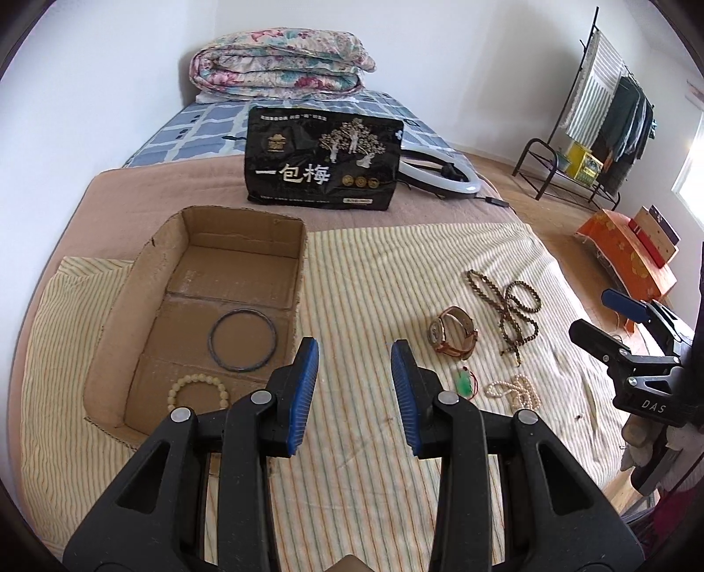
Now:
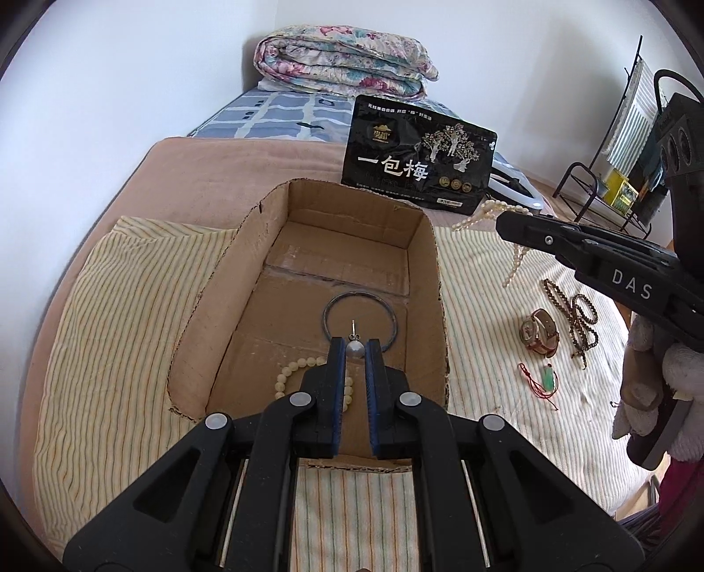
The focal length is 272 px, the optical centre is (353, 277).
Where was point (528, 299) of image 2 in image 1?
[442, 295]
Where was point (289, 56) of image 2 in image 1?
[223, 67]
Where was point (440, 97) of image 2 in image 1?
[388, 87]
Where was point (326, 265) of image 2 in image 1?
[216, 286]
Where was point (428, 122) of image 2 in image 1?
[323, 123]
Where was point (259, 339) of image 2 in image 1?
[159, 359]
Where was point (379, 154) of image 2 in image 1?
[276, 164]
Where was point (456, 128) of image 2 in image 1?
[354, 124]
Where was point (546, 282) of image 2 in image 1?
[470, 273]
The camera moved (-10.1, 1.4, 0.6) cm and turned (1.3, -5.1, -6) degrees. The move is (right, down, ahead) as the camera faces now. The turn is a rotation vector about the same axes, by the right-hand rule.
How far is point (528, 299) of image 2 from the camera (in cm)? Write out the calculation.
Match in image 1: (442, 295)
Lens distortion: too large to triangulate
Depth ≈ 31.9 cm
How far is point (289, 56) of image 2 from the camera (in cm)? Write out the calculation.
Match in image 1: (223, 67)
Lens distortion: too large to triangulate
Depth ≈ 75.9 cm
